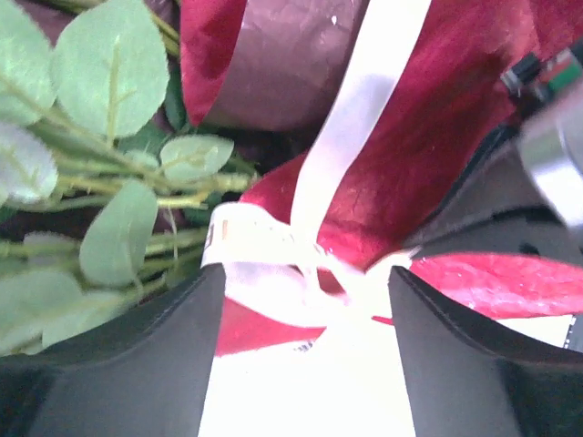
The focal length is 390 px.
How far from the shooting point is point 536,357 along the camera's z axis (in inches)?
2.48

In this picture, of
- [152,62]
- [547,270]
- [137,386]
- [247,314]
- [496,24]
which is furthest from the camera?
[547,270]

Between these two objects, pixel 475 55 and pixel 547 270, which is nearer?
pixel 475 55

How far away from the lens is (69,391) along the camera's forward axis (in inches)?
2.20

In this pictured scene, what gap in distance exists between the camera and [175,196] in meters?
0.157

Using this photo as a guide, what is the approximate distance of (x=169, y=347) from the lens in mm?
93

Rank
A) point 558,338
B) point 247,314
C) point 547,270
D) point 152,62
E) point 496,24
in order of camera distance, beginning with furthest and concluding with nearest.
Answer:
point 558,338, point 547,270, point 247,314, point 496,24, point 152,62

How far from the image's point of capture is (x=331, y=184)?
173 mm

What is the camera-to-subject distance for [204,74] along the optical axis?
17.8cm

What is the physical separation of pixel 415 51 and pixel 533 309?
0.190 meters

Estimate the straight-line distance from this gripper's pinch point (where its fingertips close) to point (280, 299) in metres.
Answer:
0.040

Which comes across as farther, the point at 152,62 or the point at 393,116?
the point at 393,116

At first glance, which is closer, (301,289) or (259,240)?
(259,240)

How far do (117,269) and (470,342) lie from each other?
0.120 meters

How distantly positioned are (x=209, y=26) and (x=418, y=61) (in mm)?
91

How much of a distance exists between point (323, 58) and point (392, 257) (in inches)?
4.37

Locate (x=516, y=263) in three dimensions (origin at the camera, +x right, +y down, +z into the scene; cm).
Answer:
(13.7, 2.7, 22.9)

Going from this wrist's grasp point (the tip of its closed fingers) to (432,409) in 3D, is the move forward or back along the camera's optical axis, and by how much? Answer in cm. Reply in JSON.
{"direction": "back", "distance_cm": 5.3}

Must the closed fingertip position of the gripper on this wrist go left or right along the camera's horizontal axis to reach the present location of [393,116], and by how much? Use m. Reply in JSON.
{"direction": "right", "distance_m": 0.037}

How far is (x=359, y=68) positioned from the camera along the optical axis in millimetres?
150

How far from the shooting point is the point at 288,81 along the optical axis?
0.159 meters

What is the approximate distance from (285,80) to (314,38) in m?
0.019

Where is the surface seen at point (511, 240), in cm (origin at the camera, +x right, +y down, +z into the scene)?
(9.2, 0.9, 15.7)

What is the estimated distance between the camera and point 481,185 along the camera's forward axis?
0.156 metres

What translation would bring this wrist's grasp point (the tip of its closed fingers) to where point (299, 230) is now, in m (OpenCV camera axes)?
(-0.003, -0.015, 0.026)

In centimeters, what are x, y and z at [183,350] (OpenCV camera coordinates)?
(-2.8, 3.4, 10.3)

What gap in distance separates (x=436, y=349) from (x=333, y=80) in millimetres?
112
